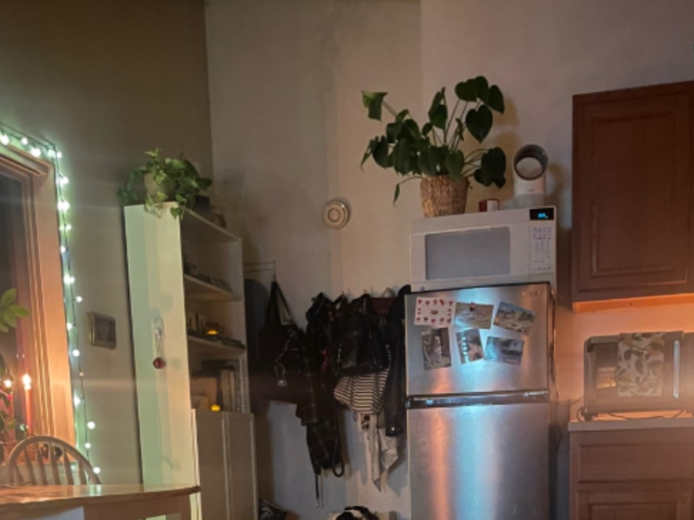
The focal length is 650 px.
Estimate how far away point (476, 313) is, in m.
2.424
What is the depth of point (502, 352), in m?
2.393
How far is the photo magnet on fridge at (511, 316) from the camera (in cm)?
238.5
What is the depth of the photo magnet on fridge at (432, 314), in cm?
246.7
